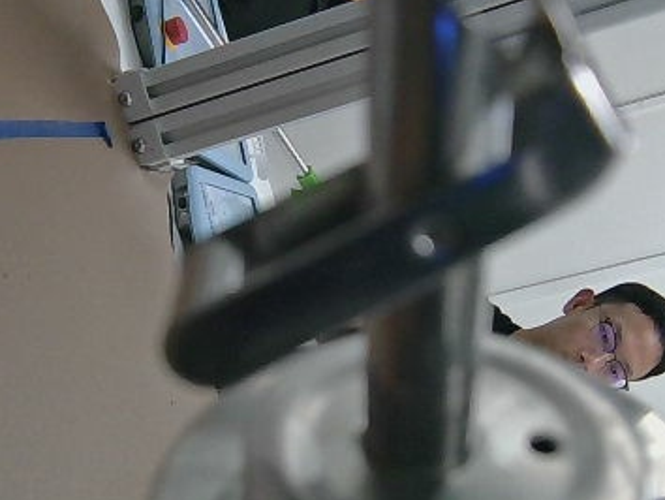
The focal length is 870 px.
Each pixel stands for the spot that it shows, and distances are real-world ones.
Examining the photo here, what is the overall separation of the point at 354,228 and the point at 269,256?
0.046ft

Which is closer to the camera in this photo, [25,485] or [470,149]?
[470,149]

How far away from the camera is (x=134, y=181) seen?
0.600 metres

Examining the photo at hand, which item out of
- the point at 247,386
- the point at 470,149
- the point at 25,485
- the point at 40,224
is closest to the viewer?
the point at 470,149

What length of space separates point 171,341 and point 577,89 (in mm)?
64

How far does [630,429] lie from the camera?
0.137 metres

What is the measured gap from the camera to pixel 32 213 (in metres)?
0.472

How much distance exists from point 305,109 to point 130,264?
15.3 cm

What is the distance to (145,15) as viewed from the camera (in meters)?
0.941

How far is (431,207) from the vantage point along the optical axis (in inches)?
4.44

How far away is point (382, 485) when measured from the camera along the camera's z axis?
0.126 metres

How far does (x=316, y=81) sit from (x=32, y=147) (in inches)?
7.32

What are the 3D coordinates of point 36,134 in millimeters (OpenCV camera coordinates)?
(-168, -65, 496)

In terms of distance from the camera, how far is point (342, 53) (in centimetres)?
56.9

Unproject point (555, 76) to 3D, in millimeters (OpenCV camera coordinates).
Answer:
(28, -22, 113)

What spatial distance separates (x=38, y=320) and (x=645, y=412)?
36.7cm

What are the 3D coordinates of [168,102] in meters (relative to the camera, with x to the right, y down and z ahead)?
(-0.111, -0.099, 0.595)

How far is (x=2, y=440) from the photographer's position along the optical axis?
394 mm

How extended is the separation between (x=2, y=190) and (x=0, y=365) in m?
0.096

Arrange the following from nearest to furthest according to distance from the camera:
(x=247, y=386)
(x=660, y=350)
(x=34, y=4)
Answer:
(x=247, y=386) < (x=34, y=4) < (x=660, y=350)

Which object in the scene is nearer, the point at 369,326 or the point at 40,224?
the point at 369,326

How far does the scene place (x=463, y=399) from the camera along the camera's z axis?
0.418ft

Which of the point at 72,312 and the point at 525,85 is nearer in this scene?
the point at 525,85
